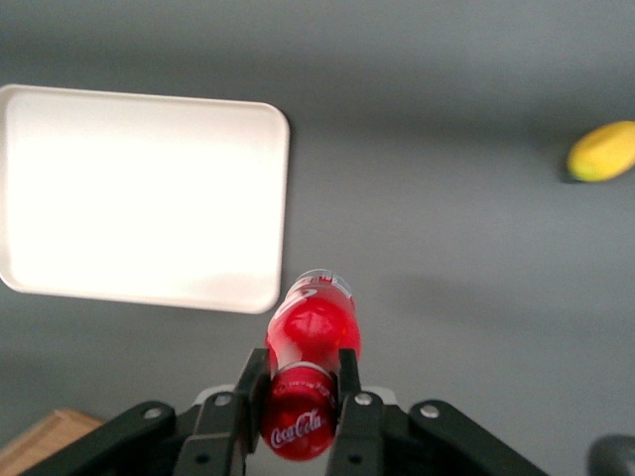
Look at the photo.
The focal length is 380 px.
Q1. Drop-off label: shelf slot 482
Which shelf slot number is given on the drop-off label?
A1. The label gives shelf slot 482.

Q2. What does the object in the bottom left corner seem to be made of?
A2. It seems to be made of wood.

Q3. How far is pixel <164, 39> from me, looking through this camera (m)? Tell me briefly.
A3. It's about 0.461 m away.

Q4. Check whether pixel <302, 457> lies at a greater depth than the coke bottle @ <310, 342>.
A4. No

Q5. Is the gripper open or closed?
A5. The gripper is partly open, with its fingers on either side of a red Coca-Cola container.

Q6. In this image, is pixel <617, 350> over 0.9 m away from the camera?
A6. No

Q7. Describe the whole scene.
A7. A black gripper reaches in from the bottom with a red Coca-Cola container between its fingers, over a plain grey surface. A pale rectangular tray lies at the upper left, and a yellow, lemon-like object is at the right edge. Part of a light brown object shows in the bottom left corner, and a dark rounded shape is in the bottom right.

